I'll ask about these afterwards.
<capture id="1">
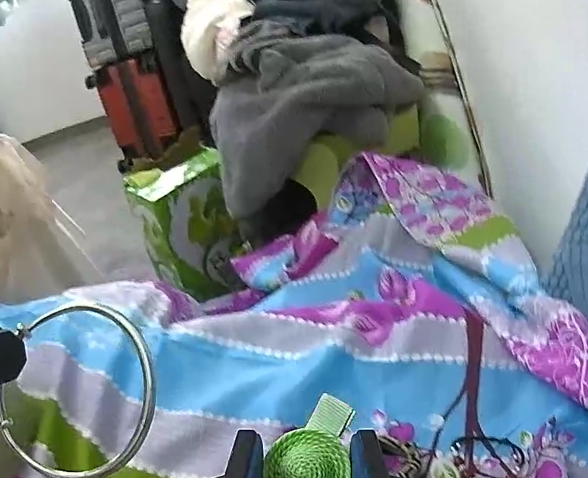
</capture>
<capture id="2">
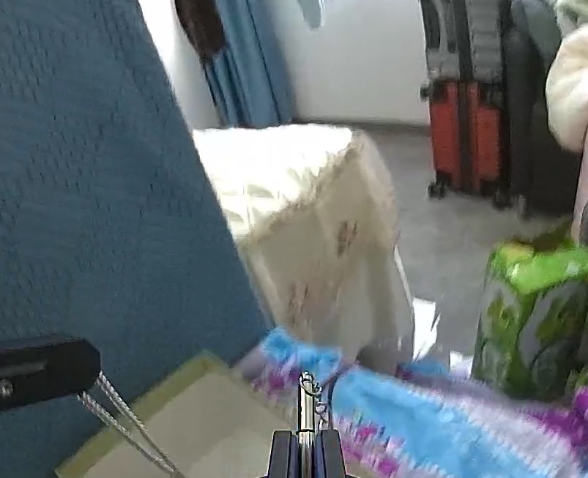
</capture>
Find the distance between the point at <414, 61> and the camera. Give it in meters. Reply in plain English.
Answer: Close to 2.025 metres.
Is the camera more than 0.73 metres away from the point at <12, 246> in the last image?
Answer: No.
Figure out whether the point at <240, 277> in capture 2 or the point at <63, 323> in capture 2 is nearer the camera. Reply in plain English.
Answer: The closer one is the point at <63, 323> in capture 2.
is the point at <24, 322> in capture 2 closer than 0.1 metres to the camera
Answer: No.
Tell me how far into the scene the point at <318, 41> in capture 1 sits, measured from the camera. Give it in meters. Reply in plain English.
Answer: Roughly 0.640 metres from the viewpoint.
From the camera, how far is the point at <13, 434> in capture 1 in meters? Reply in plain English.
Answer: 0.304 metres, roughly.
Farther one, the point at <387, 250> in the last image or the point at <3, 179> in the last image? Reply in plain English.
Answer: It's the point at <387, 250> in the last image.
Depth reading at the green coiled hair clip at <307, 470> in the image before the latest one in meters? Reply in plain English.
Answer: The depth is 0.105 metres.
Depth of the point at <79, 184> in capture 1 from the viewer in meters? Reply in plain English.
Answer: Maybe 1.738 metres.
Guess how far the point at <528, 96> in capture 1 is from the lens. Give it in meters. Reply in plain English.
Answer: The point at <528, 96> in capture 1 sits about 0.507 metres away.
